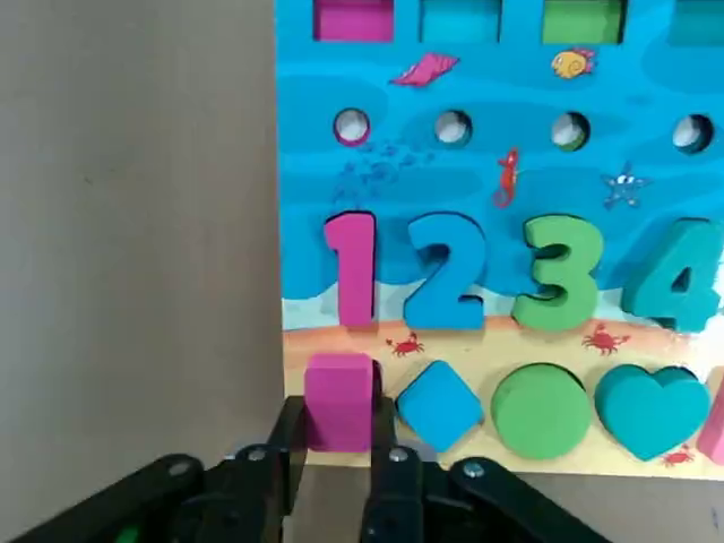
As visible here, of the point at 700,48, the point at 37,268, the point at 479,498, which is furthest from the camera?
the point at 37,268

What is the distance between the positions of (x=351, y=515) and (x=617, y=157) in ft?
0.545

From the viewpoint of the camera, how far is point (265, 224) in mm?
154

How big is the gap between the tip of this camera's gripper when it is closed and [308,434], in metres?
0.013

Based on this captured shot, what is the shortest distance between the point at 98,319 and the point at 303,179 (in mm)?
96

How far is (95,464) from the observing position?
17.8 centimetres

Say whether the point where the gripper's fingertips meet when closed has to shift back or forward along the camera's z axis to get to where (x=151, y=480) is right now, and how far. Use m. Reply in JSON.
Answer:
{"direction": "back", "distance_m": 0.058}

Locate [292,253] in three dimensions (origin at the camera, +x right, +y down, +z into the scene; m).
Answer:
(-0.025, -0.008, 0.151)

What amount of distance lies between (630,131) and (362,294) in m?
0.101

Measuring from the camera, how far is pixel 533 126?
139 mm

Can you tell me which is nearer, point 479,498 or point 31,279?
point 479,498

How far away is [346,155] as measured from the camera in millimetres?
143

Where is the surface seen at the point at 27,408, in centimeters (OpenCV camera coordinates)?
(-13.5, 5.3, 17.4)

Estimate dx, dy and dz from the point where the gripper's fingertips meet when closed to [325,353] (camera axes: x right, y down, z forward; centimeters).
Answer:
(-0.6, -2.3, 0.3)

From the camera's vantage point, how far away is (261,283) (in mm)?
159

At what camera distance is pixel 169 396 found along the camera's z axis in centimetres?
17.0

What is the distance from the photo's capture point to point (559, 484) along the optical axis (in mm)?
172

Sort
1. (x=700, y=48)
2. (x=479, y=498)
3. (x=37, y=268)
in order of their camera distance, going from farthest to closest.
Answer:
(x=37, y=268)
(x=700, y=48)
(x=479, y=498)

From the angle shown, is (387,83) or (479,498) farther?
(387,83)

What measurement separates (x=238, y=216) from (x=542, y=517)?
12.5 centimetres

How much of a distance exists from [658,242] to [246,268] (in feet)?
0.464

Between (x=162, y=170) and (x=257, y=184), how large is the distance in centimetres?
3.4

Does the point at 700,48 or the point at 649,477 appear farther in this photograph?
the point at 649,477

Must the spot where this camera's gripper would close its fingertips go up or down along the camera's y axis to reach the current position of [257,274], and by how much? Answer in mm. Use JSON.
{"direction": "up", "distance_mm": 52}

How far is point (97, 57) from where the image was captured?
145 millimetres

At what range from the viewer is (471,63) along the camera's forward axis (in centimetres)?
13.6

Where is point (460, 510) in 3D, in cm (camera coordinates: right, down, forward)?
(2.2, 5.2, 9.7)
